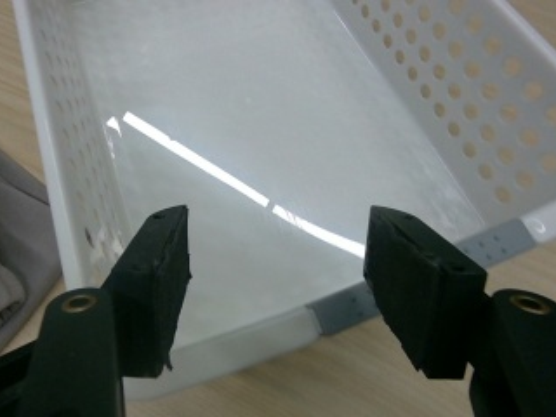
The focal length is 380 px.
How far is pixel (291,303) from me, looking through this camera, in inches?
7.7 inches.

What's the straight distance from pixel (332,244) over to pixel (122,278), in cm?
15.6 centimetres.

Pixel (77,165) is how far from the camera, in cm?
15.1 centimetres.

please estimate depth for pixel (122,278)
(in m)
0.066 metres.

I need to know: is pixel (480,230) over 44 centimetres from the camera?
No.

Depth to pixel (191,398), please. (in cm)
17.1 centimetres.

